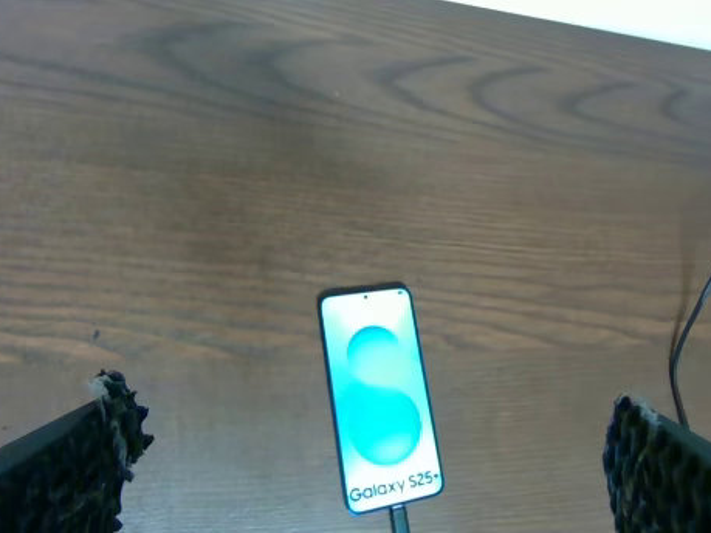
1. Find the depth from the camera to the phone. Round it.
The camera sees the phone at a depth of 15 inches.
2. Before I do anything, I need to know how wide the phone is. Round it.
The phone measures 3 inches across.
